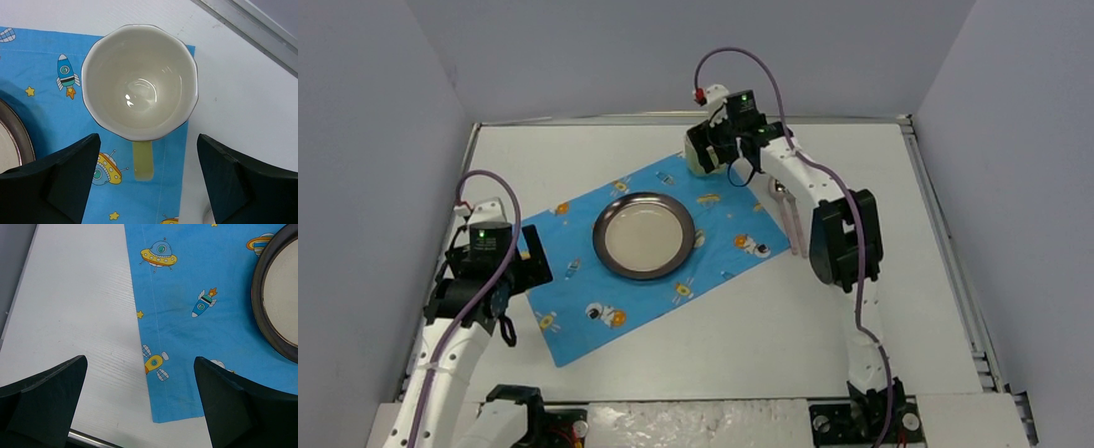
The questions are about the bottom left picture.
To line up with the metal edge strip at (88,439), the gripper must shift left.
